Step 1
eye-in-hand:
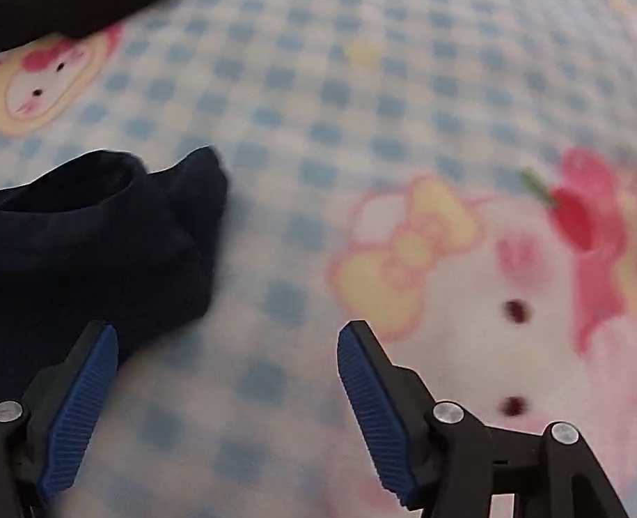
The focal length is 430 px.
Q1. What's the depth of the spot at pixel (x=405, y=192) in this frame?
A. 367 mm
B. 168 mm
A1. B

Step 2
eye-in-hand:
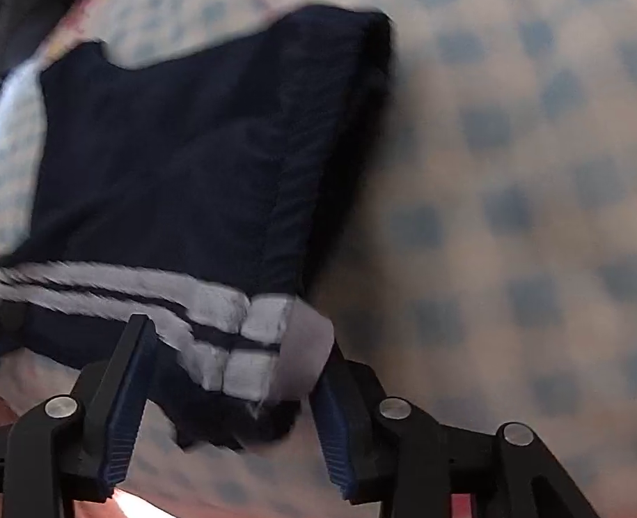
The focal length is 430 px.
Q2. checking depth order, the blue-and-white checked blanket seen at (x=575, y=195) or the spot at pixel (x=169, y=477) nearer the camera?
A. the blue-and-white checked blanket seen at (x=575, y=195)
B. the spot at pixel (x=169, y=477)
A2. A

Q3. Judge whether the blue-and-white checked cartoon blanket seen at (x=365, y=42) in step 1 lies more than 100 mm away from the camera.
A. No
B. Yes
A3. B

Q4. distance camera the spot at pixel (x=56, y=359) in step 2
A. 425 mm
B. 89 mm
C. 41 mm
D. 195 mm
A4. D

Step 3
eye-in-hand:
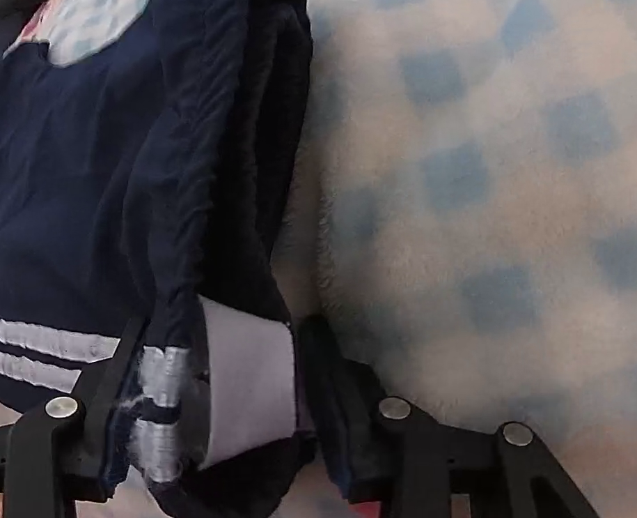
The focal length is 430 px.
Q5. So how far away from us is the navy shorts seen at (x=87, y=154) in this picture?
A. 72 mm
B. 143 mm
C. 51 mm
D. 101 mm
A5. B

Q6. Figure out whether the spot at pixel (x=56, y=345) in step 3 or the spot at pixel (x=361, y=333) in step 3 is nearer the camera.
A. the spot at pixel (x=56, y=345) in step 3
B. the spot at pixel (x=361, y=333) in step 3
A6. B

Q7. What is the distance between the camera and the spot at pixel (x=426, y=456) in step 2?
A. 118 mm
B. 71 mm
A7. B

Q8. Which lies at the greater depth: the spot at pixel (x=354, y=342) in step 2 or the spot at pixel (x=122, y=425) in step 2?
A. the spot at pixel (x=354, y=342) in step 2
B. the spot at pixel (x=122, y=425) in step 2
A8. A

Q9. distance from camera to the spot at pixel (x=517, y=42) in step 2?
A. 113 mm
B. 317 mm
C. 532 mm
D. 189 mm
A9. A

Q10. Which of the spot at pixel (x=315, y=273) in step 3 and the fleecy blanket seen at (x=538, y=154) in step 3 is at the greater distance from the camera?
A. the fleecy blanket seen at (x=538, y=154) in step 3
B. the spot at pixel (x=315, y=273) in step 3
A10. B

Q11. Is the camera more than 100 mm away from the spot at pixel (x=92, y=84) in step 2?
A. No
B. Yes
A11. B

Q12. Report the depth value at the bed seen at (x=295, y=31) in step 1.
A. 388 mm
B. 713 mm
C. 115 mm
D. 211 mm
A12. D

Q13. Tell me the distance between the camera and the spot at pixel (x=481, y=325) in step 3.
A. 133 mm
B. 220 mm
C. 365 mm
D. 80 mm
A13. D

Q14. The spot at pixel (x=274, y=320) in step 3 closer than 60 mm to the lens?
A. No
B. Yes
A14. A

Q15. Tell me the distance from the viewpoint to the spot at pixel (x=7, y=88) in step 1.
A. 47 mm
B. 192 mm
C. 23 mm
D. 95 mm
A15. B

